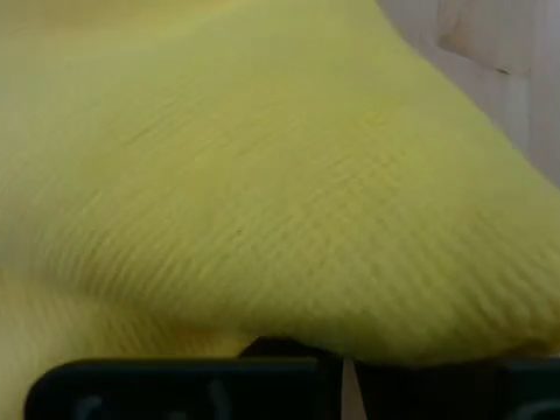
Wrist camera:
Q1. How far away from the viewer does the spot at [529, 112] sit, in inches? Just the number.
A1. 4.4

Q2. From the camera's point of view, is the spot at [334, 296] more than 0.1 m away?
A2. no

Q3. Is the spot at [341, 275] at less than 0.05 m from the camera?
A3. no

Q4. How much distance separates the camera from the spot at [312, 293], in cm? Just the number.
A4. 7.2

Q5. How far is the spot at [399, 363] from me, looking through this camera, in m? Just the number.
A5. 0.060

